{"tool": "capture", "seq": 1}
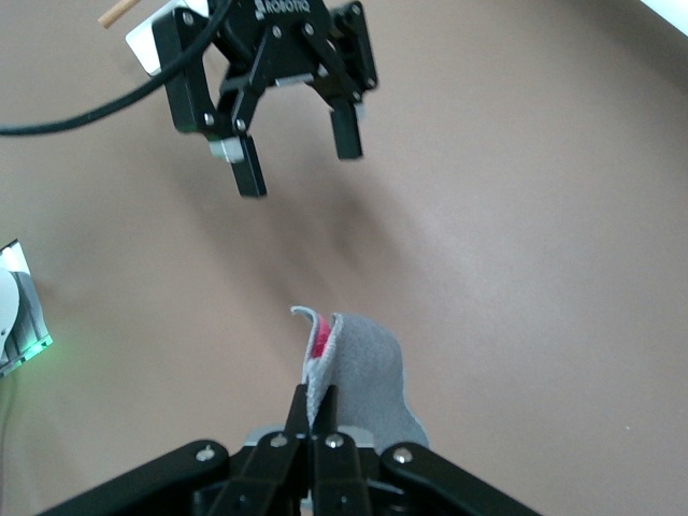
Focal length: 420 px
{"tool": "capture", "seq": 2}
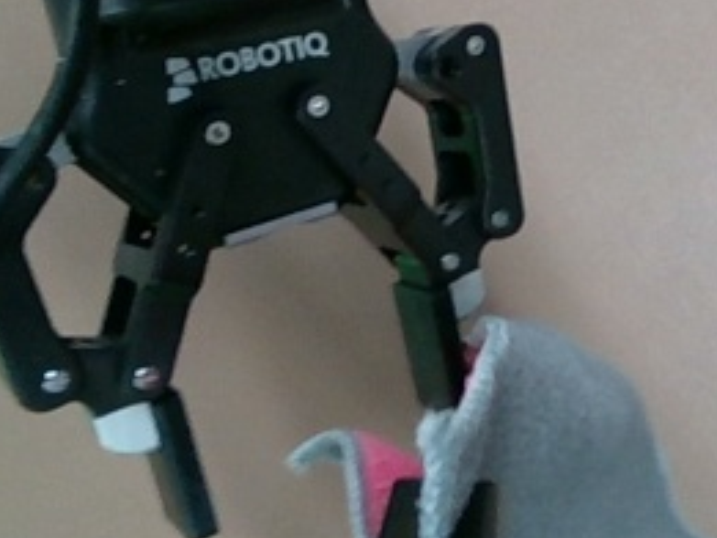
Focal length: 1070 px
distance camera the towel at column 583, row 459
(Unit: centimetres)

18.8

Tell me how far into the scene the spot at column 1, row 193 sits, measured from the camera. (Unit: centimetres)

24.7

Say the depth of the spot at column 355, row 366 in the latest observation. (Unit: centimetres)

55.0

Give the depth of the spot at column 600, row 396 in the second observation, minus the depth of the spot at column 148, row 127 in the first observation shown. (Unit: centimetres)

-47.8

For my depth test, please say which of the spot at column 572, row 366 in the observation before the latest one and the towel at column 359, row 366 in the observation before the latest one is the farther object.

spot at column 572, row 366 in the observation before the latest one

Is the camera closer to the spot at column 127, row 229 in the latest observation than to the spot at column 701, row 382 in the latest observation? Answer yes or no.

yes

